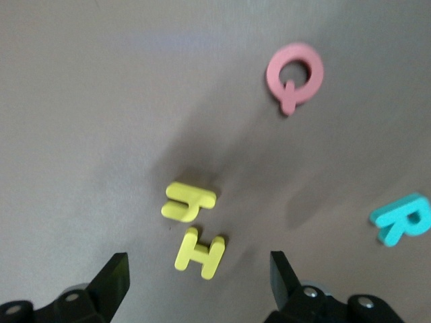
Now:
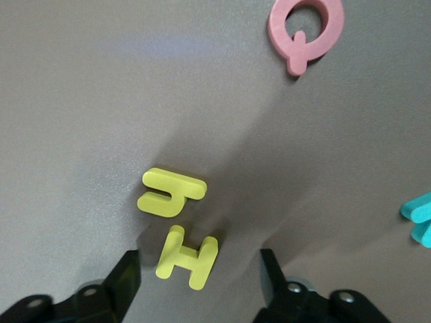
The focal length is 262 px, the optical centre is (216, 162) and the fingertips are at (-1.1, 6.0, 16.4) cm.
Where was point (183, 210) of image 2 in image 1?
[197, 215]
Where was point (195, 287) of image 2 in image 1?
[206, 277]
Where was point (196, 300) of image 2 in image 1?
[206, 287]
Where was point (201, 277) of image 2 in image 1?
[210, 269]
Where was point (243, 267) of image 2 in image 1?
[245, 261]
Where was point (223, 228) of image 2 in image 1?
[229, 229]
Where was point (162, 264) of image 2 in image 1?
[180, 259]
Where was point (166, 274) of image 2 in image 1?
[182, 266]
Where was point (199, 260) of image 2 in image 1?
[209, 255]
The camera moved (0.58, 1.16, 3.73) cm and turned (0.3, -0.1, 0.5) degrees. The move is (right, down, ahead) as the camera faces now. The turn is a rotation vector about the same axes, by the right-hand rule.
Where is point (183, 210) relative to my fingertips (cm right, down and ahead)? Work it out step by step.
Match in image 1: (197, 215)
Lens distortion: small
Corrected for the turn = (197, 215) rotated by (-0.3, 0.1, -0.5) degrees = (198, 217)
Shift in x = 198 - 183 = 15 px
Pixels from centre = 198 - 216 = -18 px
Depth = (focal length · move right - pixels from centre · move ahead) / shift = (262 · 0.58 - (-18) · 3.73) / 15 = (151.96 - (-67.14)) / 15 = 219.1 / 15 = 14.6 cm
Right of the camera = (x - centre x) · depth / focal length = (183 - 216) · 14.6 / 262 = -1.8 cm
Down from the camera = (y - centre y) · depth / focal length = (210 - 162) · 14.6 / 262 = 2.7 cm
From the fingertips = (right, down, depth) - fingertips = (-1.8, 2.7, 14.6) - (-1.1, 6.0, 16.4) = (-0.7, -3.3, -1.8) cm
If I closed now, would that point be between the fingertips? no
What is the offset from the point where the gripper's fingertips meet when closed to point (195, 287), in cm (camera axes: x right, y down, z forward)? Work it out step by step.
Match in image 1: (206, 277)
Lens distortion: small
Corrected for the turn = (206, 277) rotated by (-0.3, 0.1, -0.5) degrees = (207, 279)
Shift in x = 207 - 195 = 12 px
Pixels from centre = 207 - 216 = -9 px
Depth = (focal length · move right - pixels from centre · move ahead) / shift = (262 · 0.58 - (-9) · 3.73) / 12 = (151.96 - (-33.57)) / 12 = 185.53 / 12 = 15.5 cm
Right of the camera = (x - centre x) · depth / focal length = (195 - 216) · 15.5 / 262 = -1.2 cm
Down from the camera = (y - centre y) · depth / focal length = (287 - 162) · 15.5 / 262 = 7.4 cm
From the fingertips = (right, down, depth) - fingertips = (-1.2, 7.4, 15.5) - (-1.1, 6.0, 16.4) = (-0.1, 1.4, -0.9) cm
If I closed now, would that point be between the fingertips? maybe
